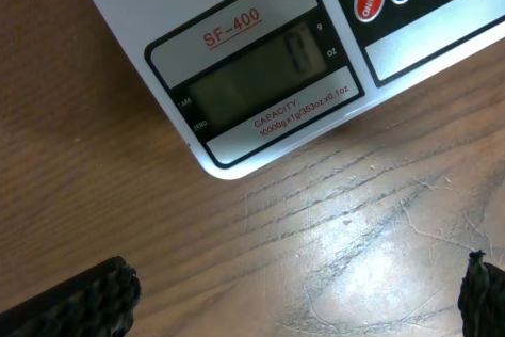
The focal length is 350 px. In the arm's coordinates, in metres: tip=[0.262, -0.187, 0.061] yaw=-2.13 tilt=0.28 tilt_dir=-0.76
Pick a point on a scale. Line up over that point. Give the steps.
Scale: pixel (270, 49)
Going straight down, the gripper lands at: (291, 202)
Offset right in the picture: about -0.009 m
Offset up in the picture: about 0.067 m
Picture right, in the arm's axes = (cos(yaw), sin(yaw)) = (cos(-2.13), sin(-2.13)) = (-0.531, -0.848)
Picture up, in the arm's axes = (-sin(yaw), cos(yaw)) = (0.848, -0.531)
Move = offset right * picture right + offset up * picture up = -0.009 * (-0.531, -0.848) + 0.067 * (0.848, -0.531) = (0.062, -0.028) m
New position = tip + move = (0.262, -0.187) + (0.062, -0.028) = (0.324, -0.215) m
Distance to move = sqrt(0.062^2 + (-0.028)^2) = 0.068 m
Already lined up (within 0.02 m)? 0.068 >= 0.02, so no
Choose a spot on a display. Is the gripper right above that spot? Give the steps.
Display: pixel (246, 85)
Going straight down, the gripper lands at: (291, 202)
Offset right in the picture: about -0.018 m
Offset up in the picture: about 0.054 m
Picture right, in the arm's axes = (cos(yaw), sin(yaw)) = (cos(-2.13), sin(-2.13)) = (-0.531, -0.848)
Picture up, in the arm's axes = (-sin(yaw), cos(yaw)) = (0.848, -0.531)
Move = offset right * picture right + offset up * picture up = -0.018 * (-0.531, -0.848) + 0.054 * (0.848, -0.531) = (0.055, -0.013) m
New position = tip + move = (0.262, -0.187) + (0.055, -0.013) = (0.317, -0.200) m
Distance to move = sqrt(0.055^2 + (-0.013)^2) = 0.057 m
Lined up (within 0.02 m)? 0.057 >= 0.02, so no
